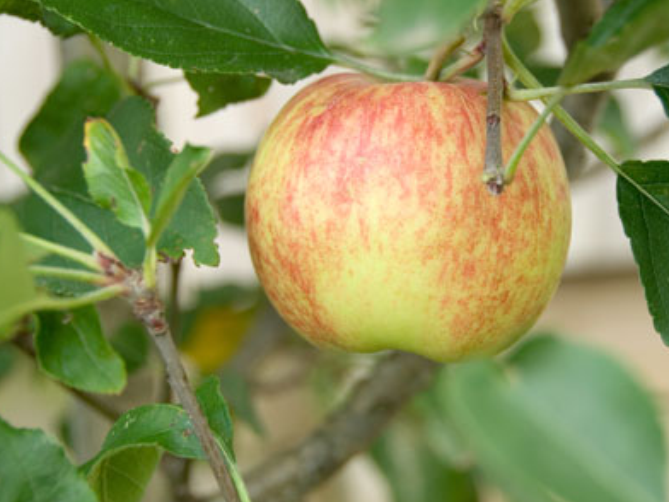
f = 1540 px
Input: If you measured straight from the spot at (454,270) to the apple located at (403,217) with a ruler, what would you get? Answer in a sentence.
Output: I'd say 1.7 cm.
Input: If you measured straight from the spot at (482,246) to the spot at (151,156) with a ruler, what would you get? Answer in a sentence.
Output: I'd say 8.8 cm.
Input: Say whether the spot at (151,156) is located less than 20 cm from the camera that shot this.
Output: Nope.
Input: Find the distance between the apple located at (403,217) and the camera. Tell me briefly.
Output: Roughly 33.1 cm.
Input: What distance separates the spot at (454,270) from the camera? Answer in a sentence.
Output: It's about 33.5 cm away.
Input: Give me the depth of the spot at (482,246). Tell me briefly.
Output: Maybe 33.5 cm.
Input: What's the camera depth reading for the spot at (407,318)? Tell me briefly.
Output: Estimated at 34.0 cm.
